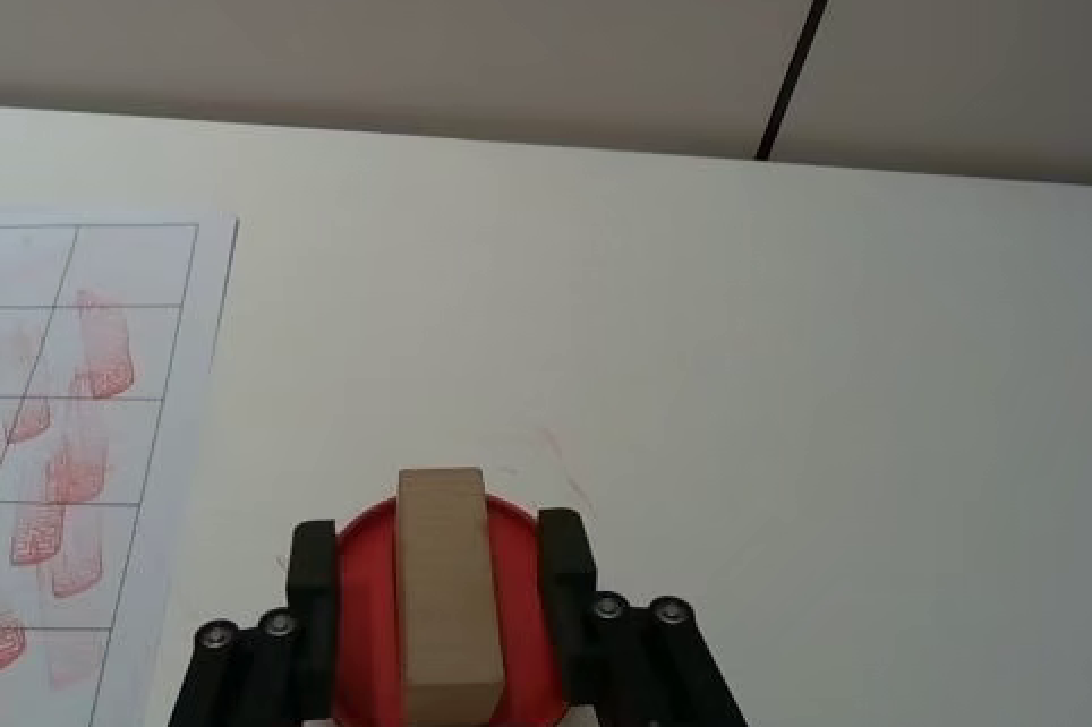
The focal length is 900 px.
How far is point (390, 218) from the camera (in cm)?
28.4
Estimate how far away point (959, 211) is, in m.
0.282
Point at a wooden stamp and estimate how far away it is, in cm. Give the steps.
Location: (449, 619)
Edges: (400, 600), (495, 595)
Size in pixels = √((495 − 400)² + (600 − 595)²) = 95 px
Real size ≈ 1.7 cm
Depth = focal length × real size ÷ size in pixels = 900 × 1.7 ÷ 95 = 16.1 cm
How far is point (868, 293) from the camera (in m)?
0.266
